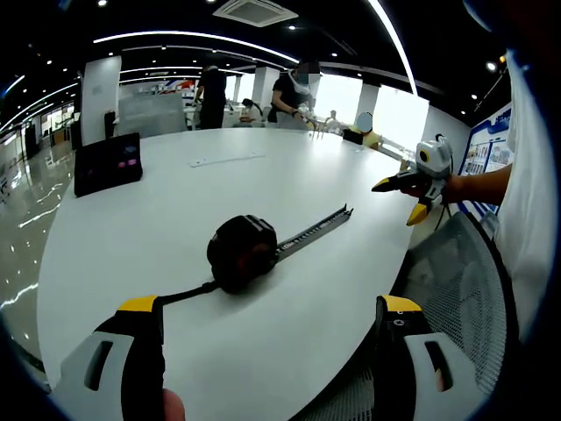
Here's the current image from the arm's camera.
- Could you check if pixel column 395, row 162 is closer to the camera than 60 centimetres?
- No
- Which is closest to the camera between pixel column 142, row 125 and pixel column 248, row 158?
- Pixel column 248, row 158
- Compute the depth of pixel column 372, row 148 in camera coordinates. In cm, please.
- 204.8 centimetres
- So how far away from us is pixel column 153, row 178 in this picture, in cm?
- 42.9 centimetres
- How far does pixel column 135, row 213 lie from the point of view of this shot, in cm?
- 29.8 centimetres
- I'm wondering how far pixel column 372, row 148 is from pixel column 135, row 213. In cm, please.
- 247.1 centimetres
